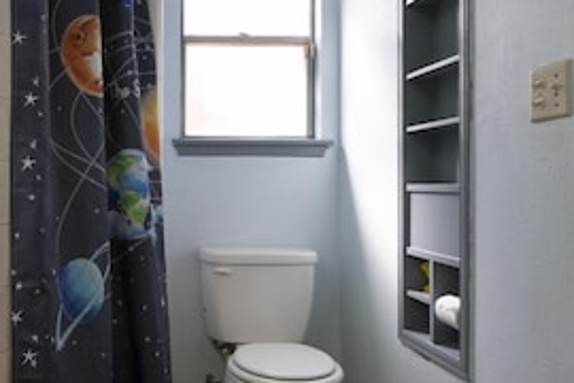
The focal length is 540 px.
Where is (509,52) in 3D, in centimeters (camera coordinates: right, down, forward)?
(49, -32, 139)

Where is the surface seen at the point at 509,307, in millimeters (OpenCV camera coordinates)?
(492, 270, 1393)

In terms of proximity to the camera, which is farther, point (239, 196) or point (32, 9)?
point (239, 196)

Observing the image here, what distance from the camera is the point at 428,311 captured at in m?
1.88

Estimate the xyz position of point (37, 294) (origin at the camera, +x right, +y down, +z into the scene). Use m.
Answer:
(-0.64, 0.27, 1.28)

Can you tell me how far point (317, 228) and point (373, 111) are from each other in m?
0.57

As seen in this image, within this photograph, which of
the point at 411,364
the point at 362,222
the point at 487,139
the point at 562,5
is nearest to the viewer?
the point at 562,5

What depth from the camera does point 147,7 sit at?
1.77 metres

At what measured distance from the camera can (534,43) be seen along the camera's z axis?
130 centimetres

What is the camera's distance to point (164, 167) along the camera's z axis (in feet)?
7.38

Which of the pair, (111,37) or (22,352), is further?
(111,37)

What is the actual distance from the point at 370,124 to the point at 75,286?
1.24 meters

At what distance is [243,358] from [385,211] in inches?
28.2

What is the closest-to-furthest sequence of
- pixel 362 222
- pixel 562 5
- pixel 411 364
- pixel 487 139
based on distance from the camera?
pixel 562 5 < pixel 487 139 < pixel 411 364 < pixel 362 222

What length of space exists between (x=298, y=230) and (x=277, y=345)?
555 mm

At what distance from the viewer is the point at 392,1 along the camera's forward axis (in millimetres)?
1942

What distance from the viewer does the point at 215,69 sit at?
239 cm

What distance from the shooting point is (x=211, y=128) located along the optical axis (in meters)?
2.37

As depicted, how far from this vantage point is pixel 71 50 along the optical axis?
1.44 m

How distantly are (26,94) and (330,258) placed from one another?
4.94 ft

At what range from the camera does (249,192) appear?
2.32m

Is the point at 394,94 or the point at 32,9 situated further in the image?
the point at 394,94

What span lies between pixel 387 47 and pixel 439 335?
3.16 feet
